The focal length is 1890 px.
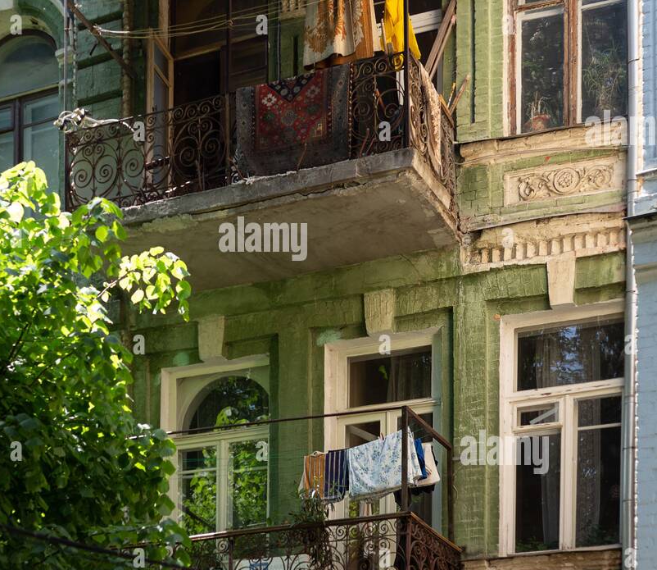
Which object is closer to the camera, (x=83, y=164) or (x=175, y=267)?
(x=175, y=267)

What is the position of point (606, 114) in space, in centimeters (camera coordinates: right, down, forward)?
(217, -133, 1485)

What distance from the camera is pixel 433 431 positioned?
14.2 metres

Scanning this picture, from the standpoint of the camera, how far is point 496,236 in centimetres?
1502

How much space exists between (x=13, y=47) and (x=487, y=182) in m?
5.47

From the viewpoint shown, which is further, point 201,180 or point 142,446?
point 201,180

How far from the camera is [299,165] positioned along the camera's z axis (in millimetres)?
15013

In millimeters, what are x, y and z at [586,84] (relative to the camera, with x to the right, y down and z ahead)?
(2049, -1597, 15129)

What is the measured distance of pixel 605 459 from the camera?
1413 centimetres

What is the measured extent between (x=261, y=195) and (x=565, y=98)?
2560 millimetres

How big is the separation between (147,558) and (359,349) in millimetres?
3737

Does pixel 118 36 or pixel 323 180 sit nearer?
pixel 323 180

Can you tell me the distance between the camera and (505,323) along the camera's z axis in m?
14.9

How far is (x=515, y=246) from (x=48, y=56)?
5.49m

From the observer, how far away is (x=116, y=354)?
1282cm

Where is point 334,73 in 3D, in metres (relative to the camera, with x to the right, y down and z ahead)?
(0.05, -1.67, 15.00)

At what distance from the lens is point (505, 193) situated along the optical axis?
49.7ft

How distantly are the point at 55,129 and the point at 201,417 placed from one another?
328 centimetres

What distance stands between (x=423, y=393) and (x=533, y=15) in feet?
10.5

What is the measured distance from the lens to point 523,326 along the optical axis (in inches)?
588

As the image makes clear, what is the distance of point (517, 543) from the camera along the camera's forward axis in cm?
1435
